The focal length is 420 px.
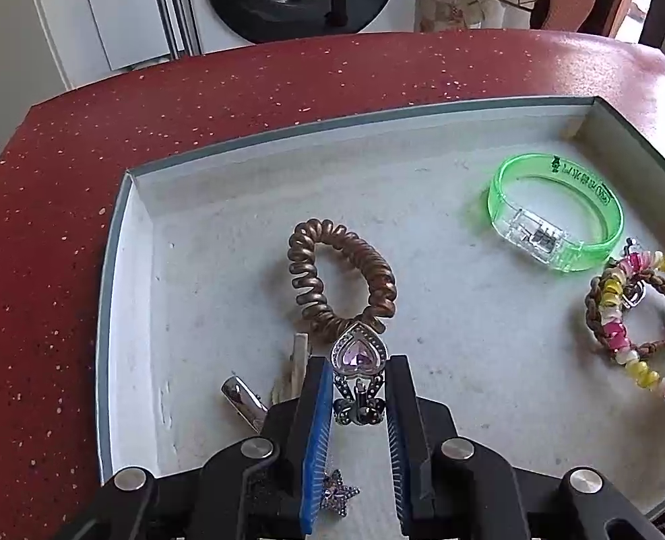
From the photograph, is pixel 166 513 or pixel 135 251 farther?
pixel 135 251

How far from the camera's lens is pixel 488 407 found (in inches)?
5.60

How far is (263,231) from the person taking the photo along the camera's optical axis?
0.200 meters

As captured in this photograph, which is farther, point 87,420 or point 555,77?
point 555,77

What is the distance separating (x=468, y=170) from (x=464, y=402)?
13.1cm

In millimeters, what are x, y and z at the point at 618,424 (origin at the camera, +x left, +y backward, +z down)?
(-114, -130, 63)

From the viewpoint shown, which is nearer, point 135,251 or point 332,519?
point 332,519

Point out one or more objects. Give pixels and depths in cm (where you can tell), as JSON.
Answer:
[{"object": "translucent green bangle", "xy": [558, 206]}, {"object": "shallow white tray", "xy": [133, 273], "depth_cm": 17.4}, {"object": "pink heart stone", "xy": [359, 357], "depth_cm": 13.0}, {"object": "silver hair clip", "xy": [244, 398], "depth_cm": 14.2}, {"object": "small star charm", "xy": [339, 495], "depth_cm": 12.4}, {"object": "bronze spiral hair tie", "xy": [339, 273]}]

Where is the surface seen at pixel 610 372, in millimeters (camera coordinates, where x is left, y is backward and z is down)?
(-116, -143, 44)

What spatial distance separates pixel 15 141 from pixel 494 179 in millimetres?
403

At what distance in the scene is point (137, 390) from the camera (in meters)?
0.147

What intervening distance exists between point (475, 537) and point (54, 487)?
0.566 ft

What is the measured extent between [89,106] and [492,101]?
334mm

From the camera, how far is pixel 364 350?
0.432ft

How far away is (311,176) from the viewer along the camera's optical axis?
21.5cm

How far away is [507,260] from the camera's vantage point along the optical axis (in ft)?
0.590

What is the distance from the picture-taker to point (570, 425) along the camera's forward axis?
134mm

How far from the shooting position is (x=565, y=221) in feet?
0.631
